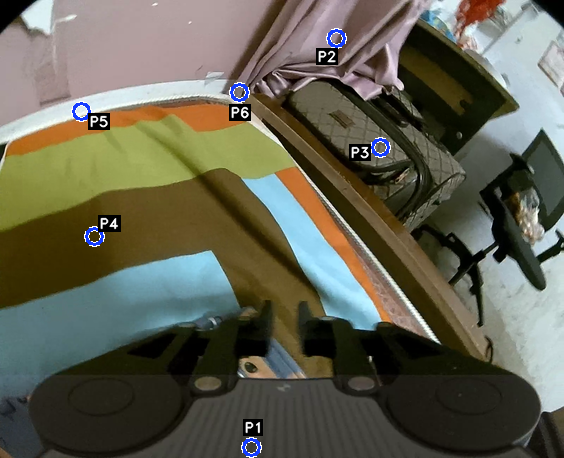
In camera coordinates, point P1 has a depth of 1.5 in.
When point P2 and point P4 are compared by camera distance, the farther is point P2.
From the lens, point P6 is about 15.6 in away.
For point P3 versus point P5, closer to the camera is point P5.
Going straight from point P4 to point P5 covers 8.0 in.
